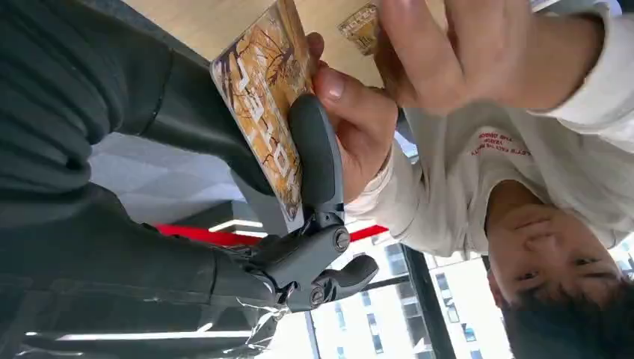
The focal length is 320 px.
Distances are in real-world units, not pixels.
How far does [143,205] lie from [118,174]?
744 millimetres

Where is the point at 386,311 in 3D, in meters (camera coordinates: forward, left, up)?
(3.748, -0.806, -1.508)

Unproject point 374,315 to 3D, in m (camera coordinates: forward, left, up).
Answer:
(3.797, -0.676, -1.572)

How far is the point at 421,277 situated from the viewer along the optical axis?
3.371 m

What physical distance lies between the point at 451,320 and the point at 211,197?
8.982ft

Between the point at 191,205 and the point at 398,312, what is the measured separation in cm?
257.3

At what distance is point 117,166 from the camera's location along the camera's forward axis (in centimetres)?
223.4

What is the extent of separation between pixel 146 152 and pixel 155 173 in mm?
371

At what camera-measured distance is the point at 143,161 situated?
7.355ft

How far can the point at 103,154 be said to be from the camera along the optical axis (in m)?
2.046

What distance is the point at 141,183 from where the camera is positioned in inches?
101.45

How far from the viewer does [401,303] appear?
3677mm

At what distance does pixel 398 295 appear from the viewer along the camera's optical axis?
371.4cm

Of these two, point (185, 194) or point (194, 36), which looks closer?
point (194, 36)

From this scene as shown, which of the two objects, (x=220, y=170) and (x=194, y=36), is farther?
(x=220, y=170)

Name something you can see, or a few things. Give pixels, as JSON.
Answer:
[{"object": "card", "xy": [263, 96]}]

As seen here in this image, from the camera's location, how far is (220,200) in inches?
132.59
